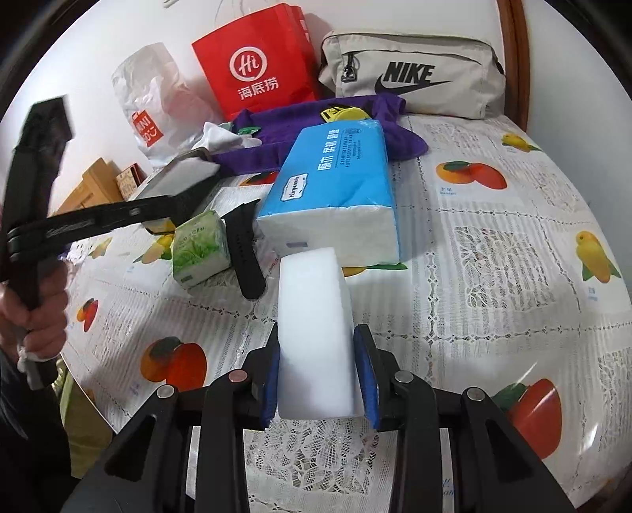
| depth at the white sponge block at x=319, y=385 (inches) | 3.4 |
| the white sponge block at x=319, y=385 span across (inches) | 1.3 |
